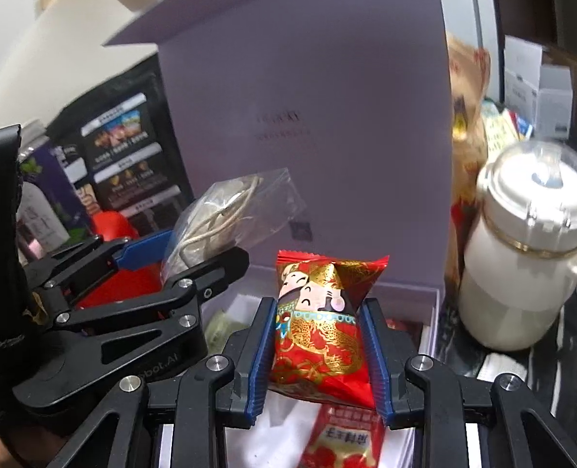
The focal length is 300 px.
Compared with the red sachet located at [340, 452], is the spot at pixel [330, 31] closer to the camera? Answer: Yes.
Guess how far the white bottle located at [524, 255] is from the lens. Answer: 133 mm.
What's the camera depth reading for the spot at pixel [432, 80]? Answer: 131 mm.
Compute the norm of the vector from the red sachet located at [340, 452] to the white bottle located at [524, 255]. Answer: 182 mm.
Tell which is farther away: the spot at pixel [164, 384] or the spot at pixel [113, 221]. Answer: The spot at pixel [113, 221].
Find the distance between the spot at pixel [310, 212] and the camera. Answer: 219 mm.
